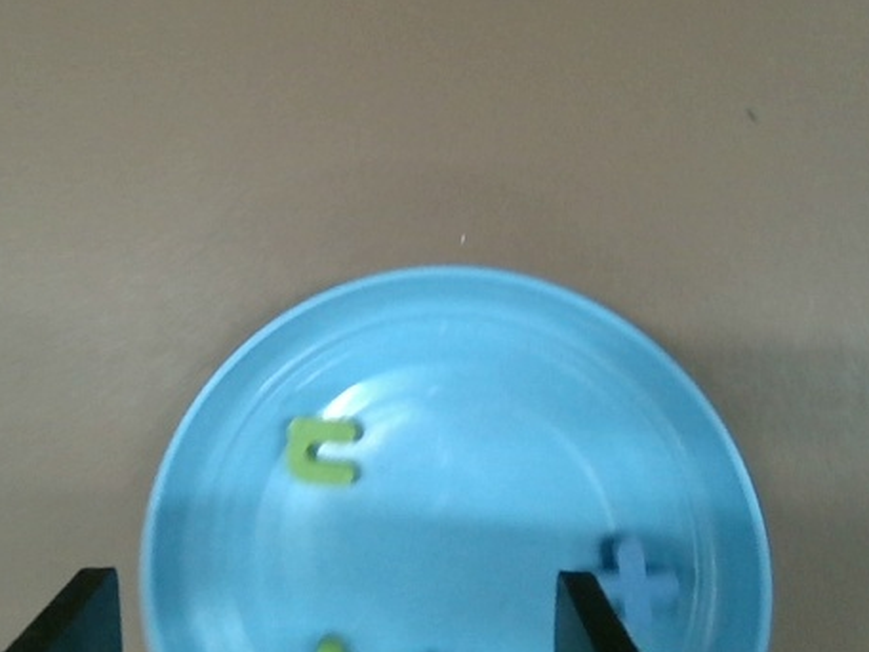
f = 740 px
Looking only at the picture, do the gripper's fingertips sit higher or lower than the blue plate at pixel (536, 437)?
In the picture, the gripper's fingertips appear lower than the blue plate at pixel (536, 437).

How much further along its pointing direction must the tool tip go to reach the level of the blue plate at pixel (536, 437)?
Looks like 9.3 centimeters.

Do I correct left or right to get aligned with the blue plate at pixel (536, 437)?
Right, as far as I can tell.

